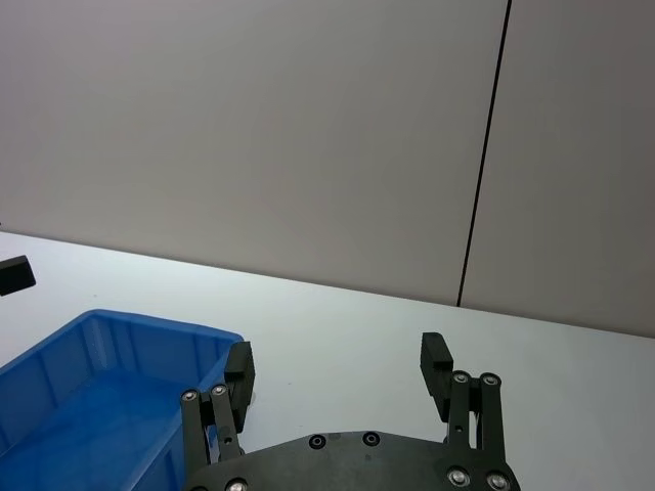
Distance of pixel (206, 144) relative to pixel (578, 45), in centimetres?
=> ~49.0 centimetres
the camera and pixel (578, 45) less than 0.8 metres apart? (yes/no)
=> yes
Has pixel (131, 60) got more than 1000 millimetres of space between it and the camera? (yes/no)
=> no
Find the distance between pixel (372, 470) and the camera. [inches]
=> ~3.8 inches
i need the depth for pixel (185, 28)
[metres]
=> ~0.554 metres
